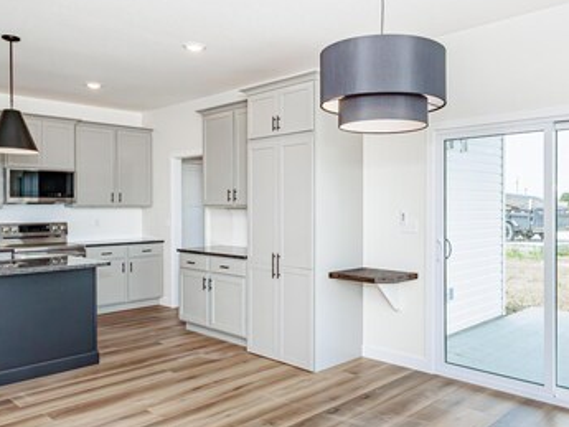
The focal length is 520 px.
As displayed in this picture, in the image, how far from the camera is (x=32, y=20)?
13.1 feet

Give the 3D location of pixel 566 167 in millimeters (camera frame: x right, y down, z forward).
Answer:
(1990, -325, 3472)

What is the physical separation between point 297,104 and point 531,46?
6.43 ft

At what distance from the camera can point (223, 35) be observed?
422cm

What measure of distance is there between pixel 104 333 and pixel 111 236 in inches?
74.1

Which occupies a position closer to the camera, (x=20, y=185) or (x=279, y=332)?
(x=279, y=332)

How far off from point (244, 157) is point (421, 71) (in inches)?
147

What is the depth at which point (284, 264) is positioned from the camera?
4717 mm

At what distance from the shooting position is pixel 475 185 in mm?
4010

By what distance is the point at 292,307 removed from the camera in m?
4.64

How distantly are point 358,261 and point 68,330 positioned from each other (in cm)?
256

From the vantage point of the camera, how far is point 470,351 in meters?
4.08

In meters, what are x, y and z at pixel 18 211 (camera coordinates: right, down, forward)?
(-3.18, -0.02, 6.69)

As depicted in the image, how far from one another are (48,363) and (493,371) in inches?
142

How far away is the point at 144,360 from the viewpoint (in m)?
4.88

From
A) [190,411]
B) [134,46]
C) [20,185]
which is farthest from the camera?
[20,185]

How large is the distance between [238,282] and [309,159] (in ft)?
5.17

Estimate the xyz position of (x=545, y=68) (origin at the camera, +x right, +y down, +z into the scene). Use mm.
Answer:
(1826, -1015, 3455)

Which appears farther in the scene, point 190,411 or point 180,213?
point 180,213

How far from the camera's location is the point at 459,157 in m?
4.11

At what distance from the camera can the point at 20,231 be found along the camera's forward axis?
6605 millimetres

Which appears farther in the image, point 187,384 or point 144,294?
point 144,294

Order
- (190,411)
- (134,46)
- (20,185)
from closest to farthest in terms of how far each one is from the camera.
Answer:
(190,411) < (134,46) < (20,185)
